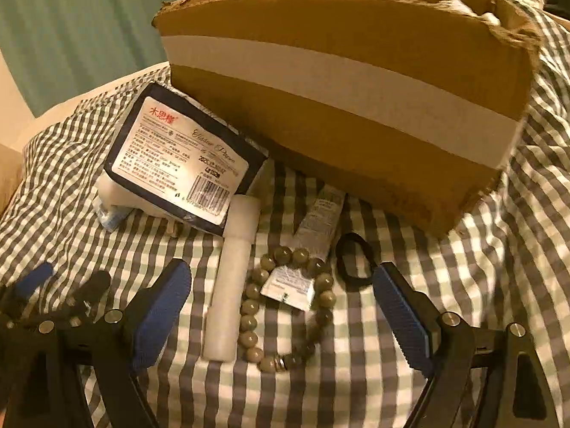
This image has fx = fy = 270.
Give me the range from the camera to the small squeezed tube. Roughly is fine. Write numbers in words.
nineteen centimetres
What does the white stick measure across? Roughly is fine. Write numbers in words.
two centimetres
Can you tell me whether the cardboard box or the dark-edged packet is closer to the camera?
the cardboard box
